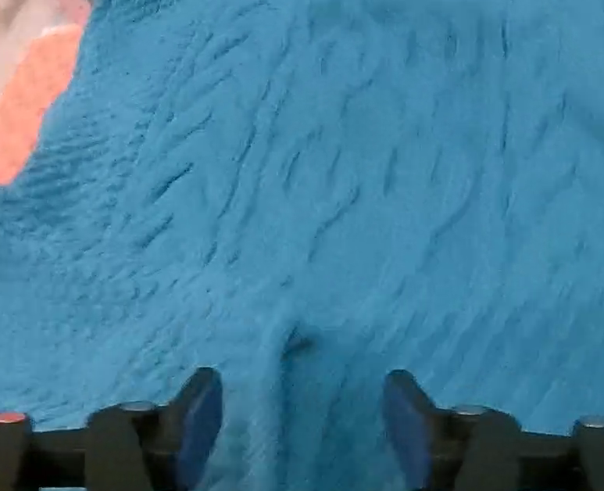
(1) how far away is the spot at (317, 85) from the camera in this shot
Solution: 0.358 m
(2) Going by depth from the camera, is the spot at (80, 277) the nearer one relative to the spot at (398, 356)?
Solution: No
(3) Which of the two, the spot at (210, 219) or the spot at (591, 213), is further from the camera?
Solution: The spot at (210, 219)
